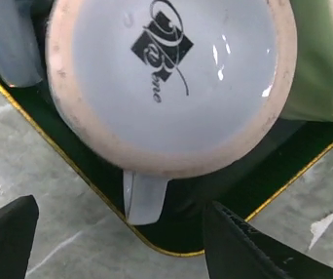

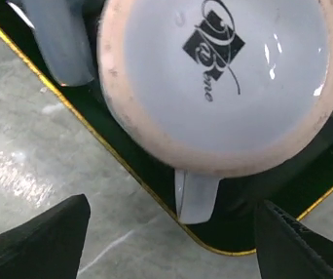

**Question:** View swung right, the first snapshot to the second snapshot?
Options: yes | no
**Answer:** no

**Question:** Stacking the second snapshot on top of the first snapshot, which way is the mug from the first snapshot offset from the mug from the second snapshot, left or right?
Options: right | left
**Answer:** left

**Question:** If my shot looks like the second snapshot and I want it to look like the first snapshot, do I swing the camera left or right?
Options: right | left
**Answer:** right

